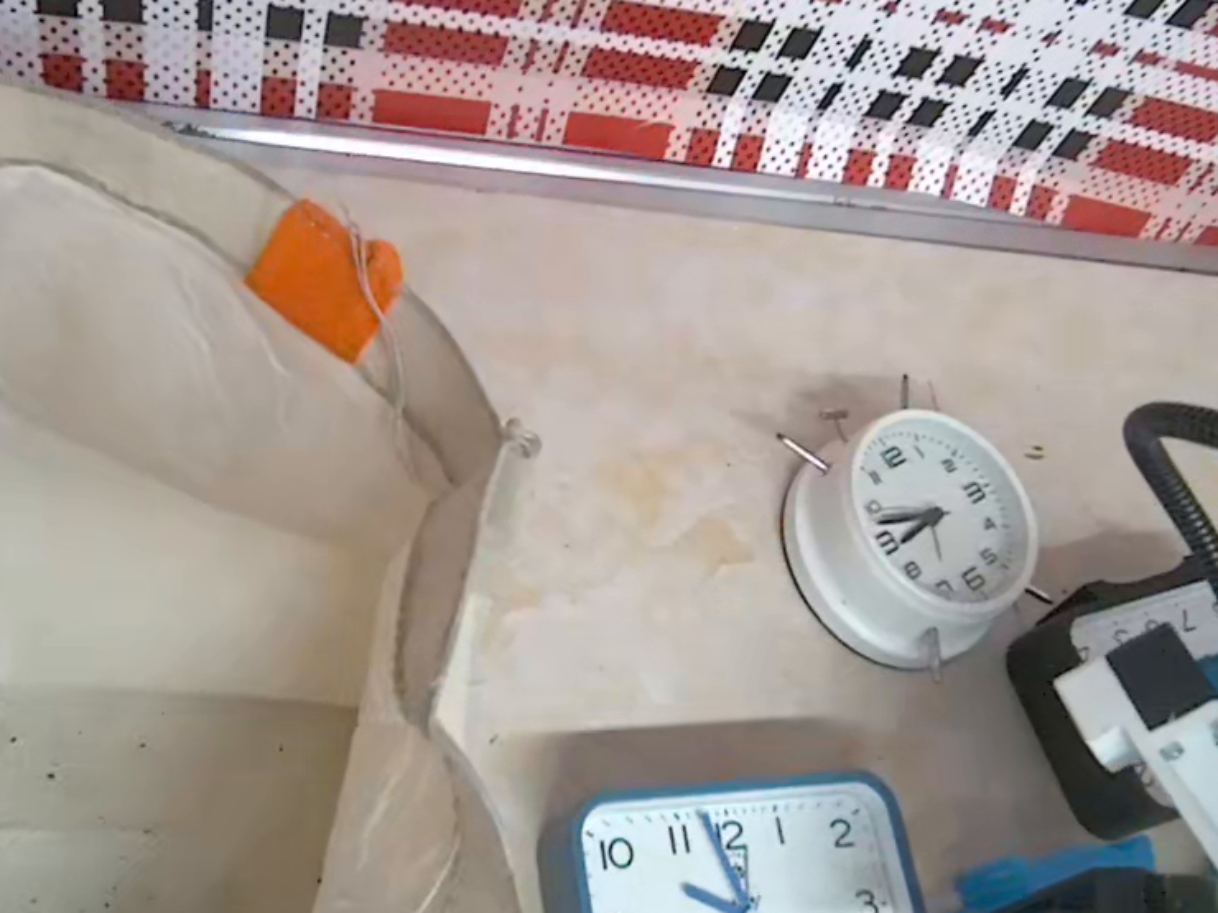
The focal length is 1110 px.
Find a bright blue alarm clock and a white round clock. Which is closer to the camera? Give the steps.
Bright blue alarm clock: pixel (729, 899), depth ≈ 43.0 cm
White round clock: pixel (904, 528), depth ≈ 52.6 cm
Compare the depths: 43.0 < 52.6
Answer: bright blue alarm clock
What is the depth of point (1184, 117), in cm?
71.5
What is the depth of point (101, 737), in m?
0.422
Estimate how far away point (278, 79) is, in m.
0.613
